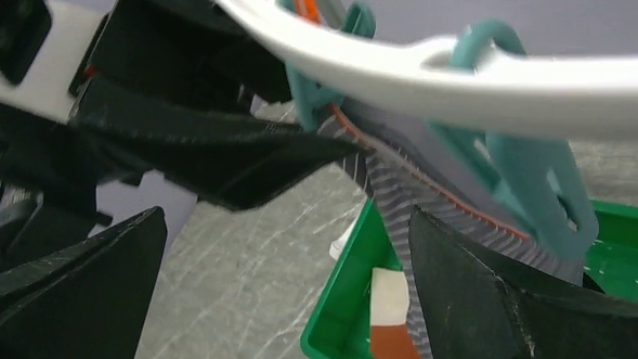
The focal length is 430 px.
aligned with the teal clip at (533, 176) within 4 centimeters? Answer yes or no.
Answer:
no
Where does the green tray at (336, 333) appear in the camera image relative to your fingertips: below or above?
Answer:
below
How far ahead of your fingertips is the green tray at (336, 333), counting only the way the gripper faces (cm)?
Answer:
8.9 centimeters
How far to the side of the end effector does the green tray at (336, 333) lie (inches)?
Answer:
1.9 inches right
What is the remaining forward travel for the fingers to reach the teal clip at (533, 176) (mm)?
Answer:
6 millimeters
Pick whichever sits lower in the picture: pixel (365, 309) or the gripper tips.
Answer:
pixel (365, 309)
